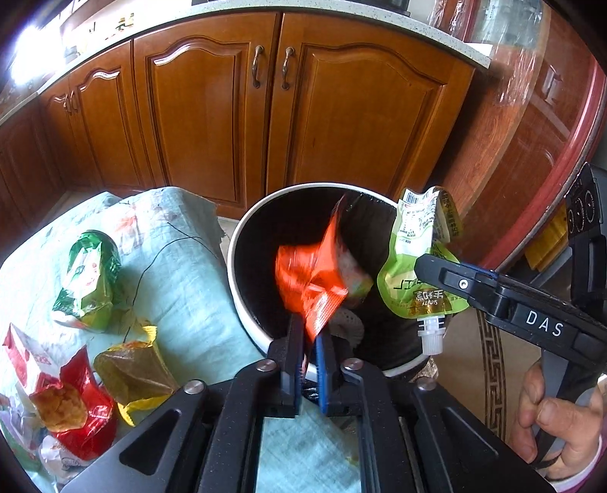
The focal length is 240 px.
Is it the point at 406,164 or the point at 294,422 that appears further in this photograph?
the point at 406,164

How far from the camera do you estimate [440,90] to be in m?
0.410

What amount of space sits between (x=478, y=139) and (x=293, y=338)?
693 millimetres

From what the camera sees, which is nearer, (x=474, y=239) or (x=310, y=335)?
(x=310, y=335)

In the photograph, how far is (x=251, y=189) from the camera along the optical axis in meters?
0.702

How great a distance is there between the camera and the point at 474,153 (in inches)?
19.59

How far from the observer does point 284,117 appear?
0.531 m

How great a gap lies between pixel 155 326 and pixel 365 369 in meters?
0.148

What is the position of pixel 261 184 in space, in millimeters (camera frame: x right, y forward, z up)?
(-124, 688, 181)

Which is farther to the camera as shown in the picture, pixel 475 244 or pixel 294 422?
pixel 475 244

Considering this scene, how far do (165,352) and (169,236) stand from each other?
4.65 inches

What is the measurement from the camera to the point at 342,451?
11.1cm

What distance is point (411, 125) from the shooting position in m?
0.499

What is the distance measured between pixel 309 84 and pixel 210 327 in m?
0.530

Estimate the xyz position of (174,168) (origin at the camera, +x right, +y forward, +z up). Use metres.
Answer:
(-0.405, 0.654, 0.249)

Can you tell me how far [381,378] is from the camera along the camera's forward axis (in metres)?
0.069

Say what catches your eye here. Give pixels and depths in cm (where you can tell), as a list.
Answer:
- red-and-white snack bag [63,398]
- black liner [258,236]: 21.5 cm
- orange-red Ovaltine wrapper [311,280]: 11.9 cm
- pouch [418,250]
- brown-yellow bag [132,372]
- green packet [88,280]

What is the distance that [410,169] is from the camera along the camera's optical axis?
59.5 centimetres
